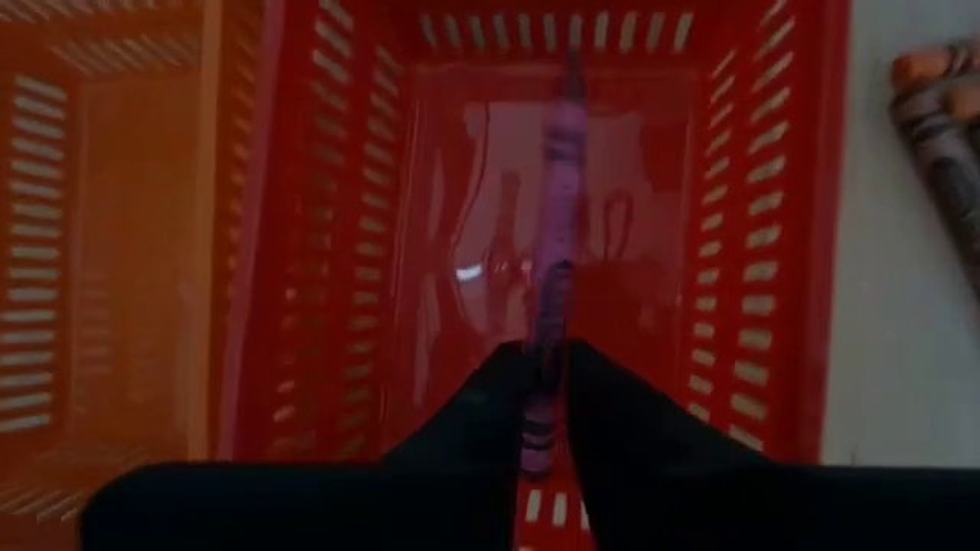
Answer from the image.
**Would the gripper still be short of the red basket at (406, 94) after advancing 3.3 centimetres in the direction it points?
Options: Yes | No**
Yes

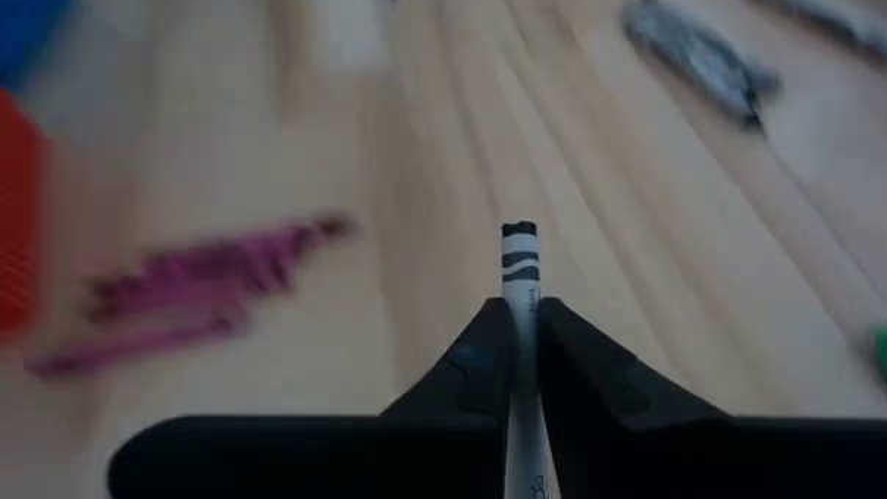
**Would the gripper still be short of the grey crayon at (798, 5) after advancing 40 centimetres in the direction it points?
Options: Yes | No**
No

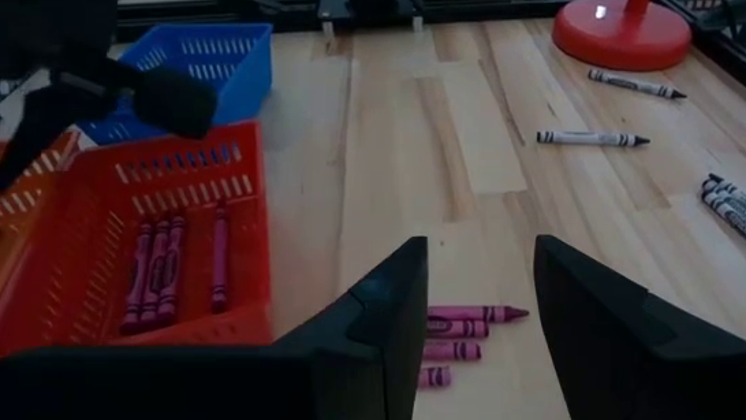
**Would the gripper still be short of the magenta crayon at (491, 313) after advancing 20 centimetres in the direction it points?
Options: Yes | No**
No

